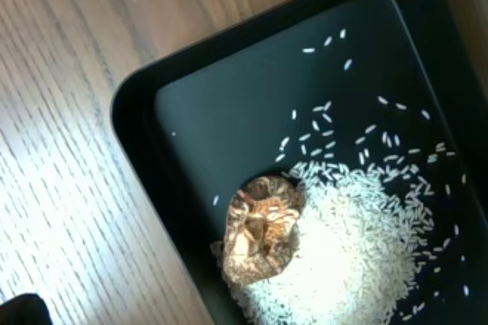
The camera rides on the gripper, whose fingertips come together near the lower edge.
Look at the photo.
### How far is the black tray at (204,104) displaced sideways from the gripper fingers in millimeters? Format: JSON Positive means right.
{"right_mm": -43}

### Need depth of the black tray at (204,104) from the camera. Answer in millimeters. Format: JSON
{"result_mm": 284}

